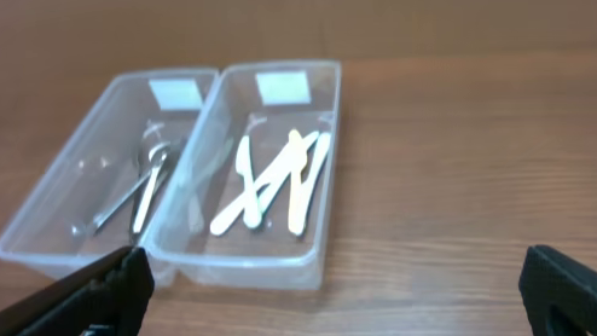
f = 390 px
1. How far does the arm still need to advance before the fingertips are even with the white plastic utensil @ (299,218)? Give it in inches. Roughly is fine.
13
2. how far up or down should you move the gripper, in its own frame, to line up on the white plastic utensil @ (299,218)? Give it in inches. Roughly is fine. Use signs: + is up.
-10
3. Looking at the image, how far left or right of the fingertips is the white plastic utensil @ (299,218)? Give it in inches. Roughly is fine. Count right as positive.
-2
